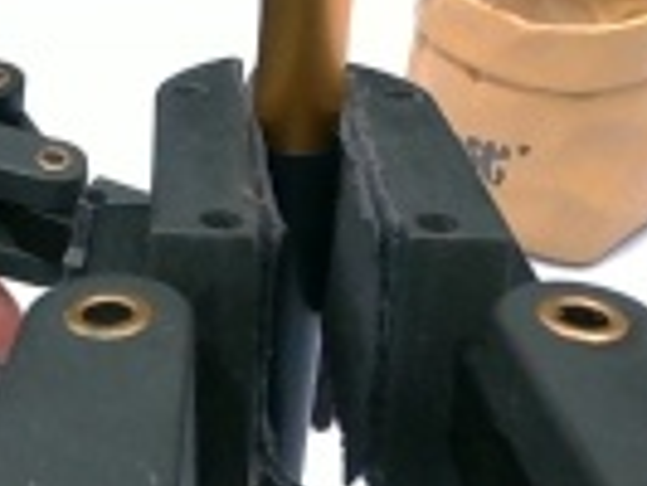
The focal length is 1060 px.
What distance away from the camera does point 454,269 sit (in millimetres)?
77

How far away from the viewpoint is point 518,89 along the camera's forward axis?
27.9cm

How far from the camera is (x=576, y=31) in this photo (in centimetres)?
26.2

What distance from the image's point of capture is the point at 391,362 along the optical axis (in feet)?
0.26

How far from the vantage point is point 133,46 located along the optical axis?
0.43 meters

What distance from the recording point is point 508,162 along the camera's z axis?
0.29 metres
